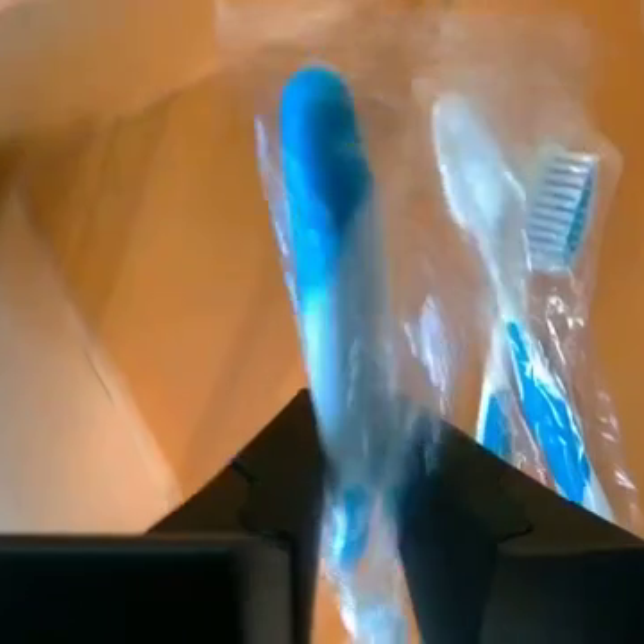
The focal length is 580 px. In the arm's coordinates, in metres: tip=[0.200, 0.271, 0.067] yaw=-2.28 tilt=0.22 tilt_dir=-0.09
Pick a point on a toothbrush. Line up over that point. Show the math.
Toothbrush: pixel (569, 462)
Spot straight below the gripper: (354, 427)
Error right in the image ≈ 0.056 m
Error up in the image ≈ -0.026 m
Image right, in the arm's axes = (cos(yaw), sin(yaw)) = (cos(-2.28), sin(-2.28)) = (-0.651, -0.759)
Image up, in the arm's axes = (-sin(yaw), cos(yaw)) = (0.759, -0.651)
Move = error right × image right + error up × image up = 0.056 × (-0.651, -0.759) + (-0.026) × (0.759, -0.651) = (-0.056, -0.026) m
Target = tip + move = (0.200, 0.271) + (-0.056, -0.026) = (0.144, 0.245) m
Length of the move = √((-0.056)² + (-0.026)²) = 0.062 m
Lined up before moving (within 0.02 m)? 0.062 ≥ 0.02, so no
